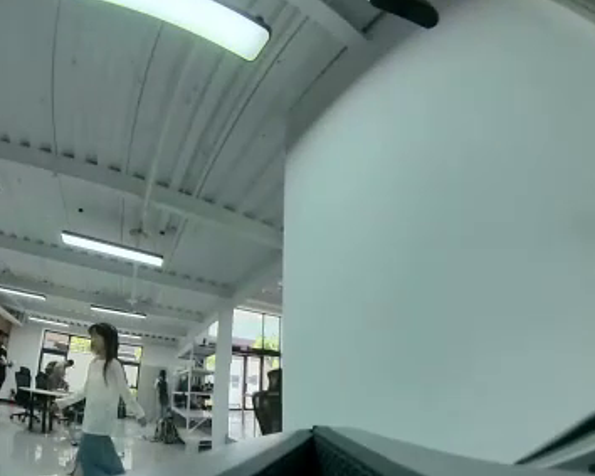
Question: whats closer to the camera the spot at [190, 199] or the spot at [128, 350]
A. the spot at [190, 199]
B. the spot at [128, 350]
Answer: A.

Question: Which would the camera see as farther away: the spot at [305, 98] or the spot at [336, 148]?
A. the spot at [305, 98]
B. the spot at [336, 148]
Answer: A.

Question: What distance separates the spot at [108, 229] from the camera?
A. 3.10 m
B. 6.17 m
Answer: A.

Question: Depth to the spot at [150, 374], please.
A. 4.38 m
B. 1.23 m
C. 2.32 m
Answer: A.

